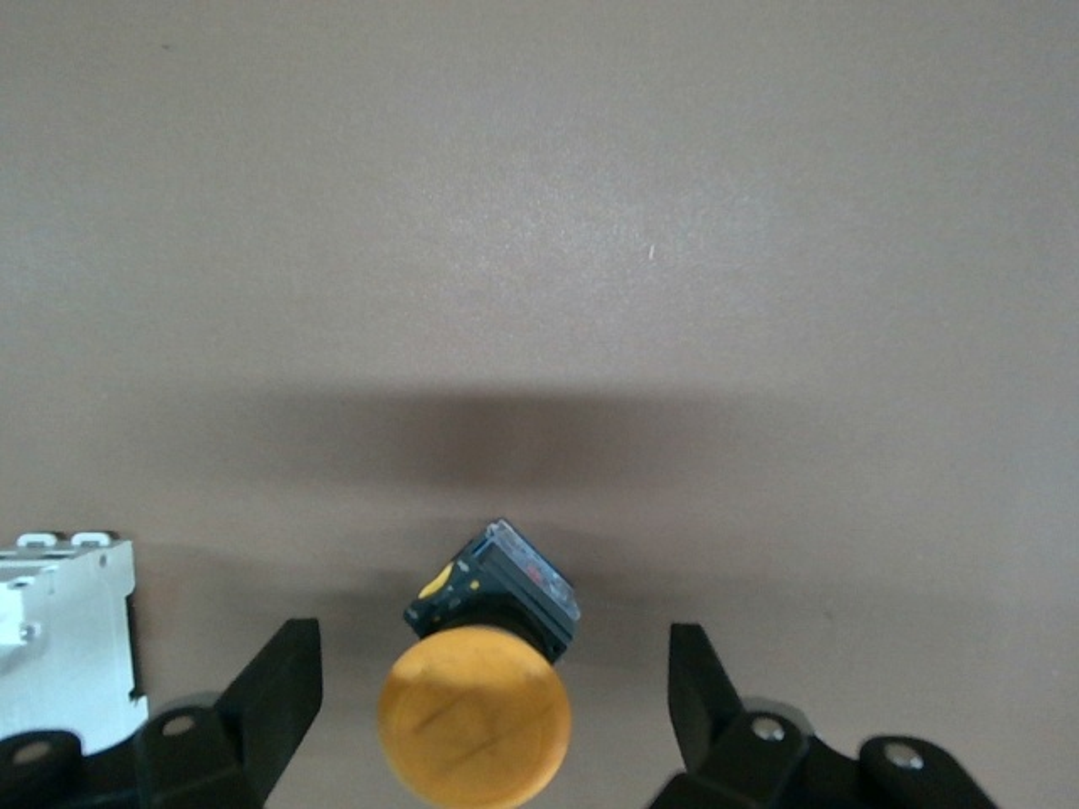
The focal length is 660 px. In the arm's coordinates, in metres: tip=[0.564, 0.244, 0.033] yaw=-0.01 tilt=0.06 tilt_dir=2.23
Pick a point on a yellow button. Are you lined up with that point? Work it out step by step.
Yellow button: at (476, 710)
Going straight down, the gripper lands at: (500, 644)
Gap right in the image ~ -0.001 m
Gap up in the image ~ 0.003 m
Image right, in the arm's axes = (cos(yaw), sin(yaw)) = (cos(-0.01), sin(-0.01)) = (1.000, -0.010)
Image up, in the arm's axes = (-sin(yaw), cos(yaw)) = (0.010, 1.000)
Move = gap right * image right + gap up * image up = -0.001 * (1.000, -0.010) + 0.003 * (0.010, 1.000) = (-0.001, 0.003) m
Target = tip + move = (0.564, 0.244) + (-0.001, 0.003) = (0.563, 0.247) m
Distance to move = sqrt((-0.001)**2 + 0.003**2) = 0.003 m
Lined up (within 0.02 m)? 0.003 < 0.02, so yes
